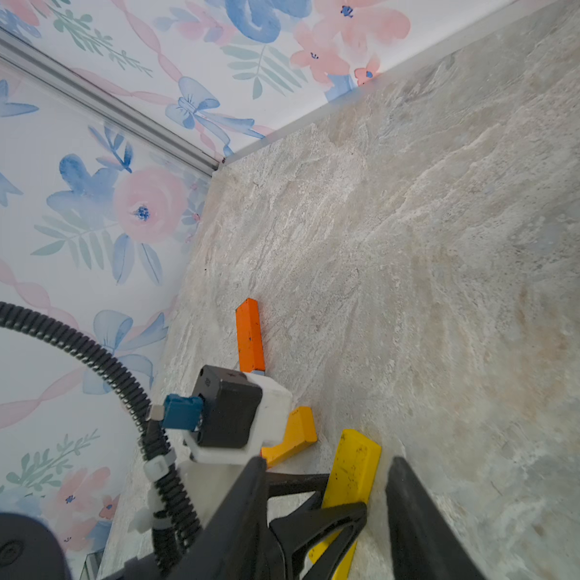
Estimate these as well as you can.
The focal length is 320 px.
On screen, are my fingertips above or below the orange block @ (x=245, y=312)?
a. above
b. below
b
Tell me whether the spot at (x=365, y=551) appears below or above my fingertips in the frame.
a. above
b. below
b
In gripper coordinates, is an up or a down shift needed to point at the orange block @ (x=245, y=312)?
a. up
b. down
b
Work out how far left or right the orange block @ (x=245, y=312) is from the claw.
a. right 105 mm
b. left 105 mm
b
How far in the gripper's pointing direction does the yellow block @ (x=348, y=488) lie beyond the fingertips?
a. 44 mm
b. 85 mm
b
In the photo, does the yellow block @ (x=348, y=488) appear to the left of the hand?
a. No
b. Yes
a
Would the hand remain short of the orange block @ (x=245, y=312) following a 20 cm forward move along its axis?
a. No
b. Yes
b
